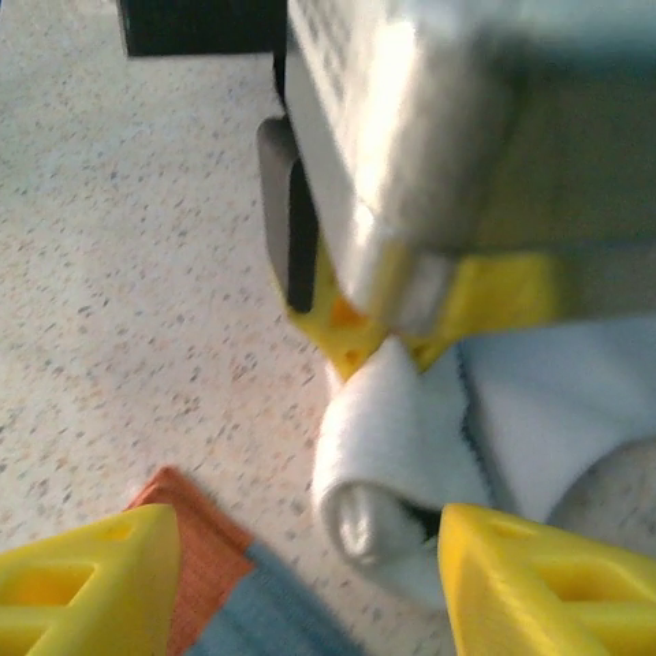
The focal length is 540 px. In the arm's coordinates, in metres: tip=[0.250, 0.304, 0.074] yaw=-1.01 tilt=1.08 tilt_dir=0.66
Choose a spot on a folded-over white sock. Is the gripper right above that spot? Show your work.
Folded-over white sock: pixel (563, 395)
Going straight down, the gripper lands at: (352, 594)
Error right in the image ≈ 0.068 m
Error up in the image ≈ 0.052 m
Image right, in the arm's axes = (cos(yaw), sin(yaw)) = (cos(-1.01), sin(-1.01)) = (0.532, -0.847)
Image up, in the arm's axes = (-sin(yaw), cos(yaw)) = (0.847, 0.532)
Move = error right × image right + error up × image up = 0.068 × (0.532, -0.847) + 0.052 × (0.847, 0.532) = (0.080, -0.030) m
New position = tip + move = (0.250, 0.304) + (0.080, -0.030) = (0.330, 0.274) m
Length of the move = √(0.080² + (-0.030)²) = 0.085 m
Lined up (within 0.02 m)? 0.085 ≥ 0.02, so no
